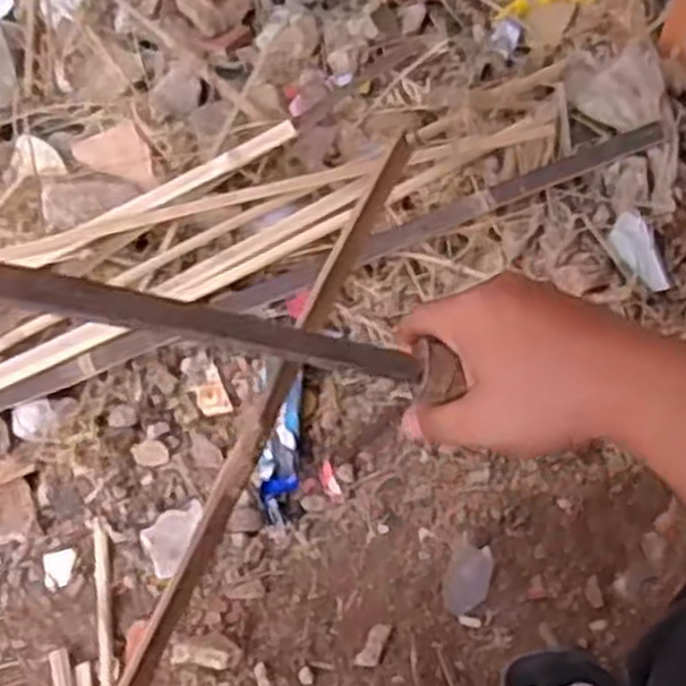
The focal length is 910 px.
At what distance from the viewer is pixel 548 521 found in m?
0.847

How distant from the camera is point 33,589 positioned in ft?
2.841

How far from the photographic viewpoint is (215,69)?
1071mm

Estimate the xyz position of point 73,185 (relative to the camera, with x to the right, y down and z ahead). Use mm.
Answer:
(-273, -159, 1007)

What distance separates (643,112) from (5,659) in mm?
812

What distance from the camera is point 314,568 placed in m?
0.856

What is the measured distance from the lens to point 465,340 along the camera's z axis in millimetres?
425

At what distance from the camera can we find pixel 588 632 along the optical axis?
78.0 cm

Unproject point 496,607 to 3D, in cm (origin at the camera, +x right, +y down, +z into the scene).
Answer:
(14.1, 24.2, 80.0)

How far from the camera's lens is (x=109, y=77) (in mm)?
1109

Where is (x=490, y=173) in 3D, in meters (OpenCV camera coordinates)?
(0.160, -0.175, 0.960)

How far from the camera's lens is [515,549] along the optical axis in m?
0.824

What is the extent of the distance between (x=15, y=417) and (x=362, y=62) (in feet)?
1.720

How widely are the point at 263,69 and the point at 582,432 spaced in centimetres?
77.9

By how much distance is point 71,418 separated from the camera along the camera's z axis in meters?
0.920
